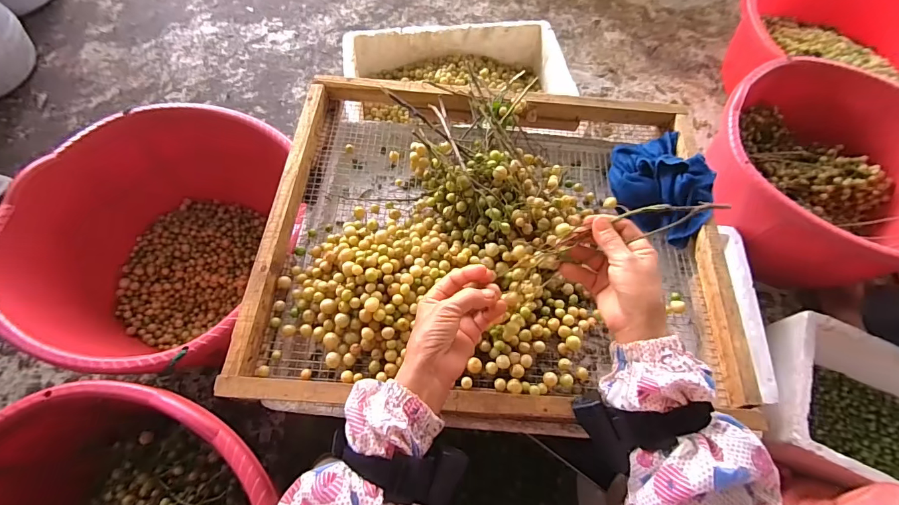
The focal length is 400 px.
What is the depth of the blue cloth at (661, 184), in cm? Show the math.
Edges: (677, 132), (677, 247)
Real span ~ 16.2 cm
Span in the image = 247 - 132 = 115 px
Distance = focal length * real span / span in the image = 400 * 16.2 / 115 = 56.3 cm
